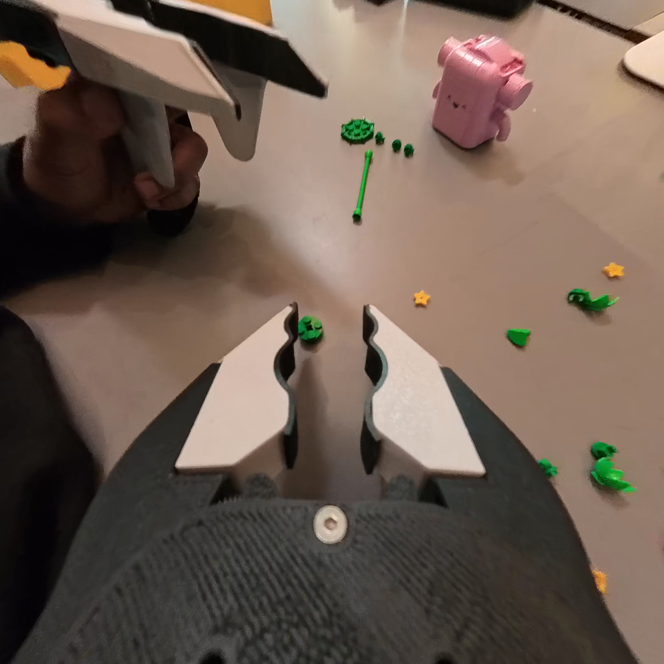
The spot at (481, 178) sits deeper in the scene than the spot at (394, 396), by 13.0 centimeters.
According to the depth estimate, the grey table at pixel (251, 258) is 20.3 centimeters from the camera.
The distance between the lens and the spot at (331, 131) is 24.9 centimeters.
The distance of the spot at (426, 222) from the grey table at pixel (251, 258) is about 12.9 centimeters.
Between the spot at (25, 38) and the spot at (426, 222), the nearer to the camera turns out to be the spot at (25, 38).
